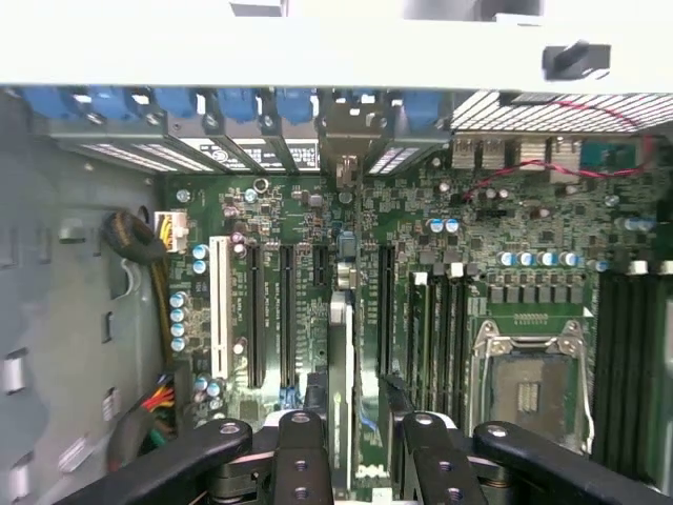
Need depth of the spot at pixel column 441, row 443 from the camera.
1. 5.9 inches 2. 3.8 inches
2.
camera to the blue latches @ column 178, row 104 distance pls
1. 8.5 inches 2. 5.3 inches
2.
Where along the depth axis is the spot at pixel column 423, row 250, counting from the camera?
1. 17.5 inches 2. 10.3 inches
2.
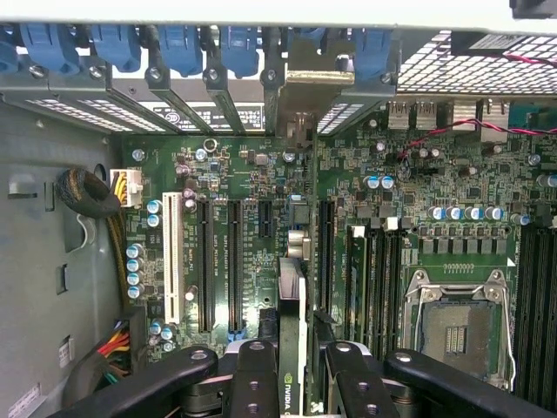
Need depth of the blue clips @ column 184, row 44 from the camera.
1. 4.1 inches 2. 2.3 inches 3. 7.5 inches
1.
camera to the motherboard @ column 392, row 192 distance pls
1. 4.6 inches 2. 6.5 inches 3. 9.2 inches
3.
Where along the depth axis is the spot at pixel column 554, row 227, counting from the camera?
1. 19.0 inches 2. 8.8 inches
2.
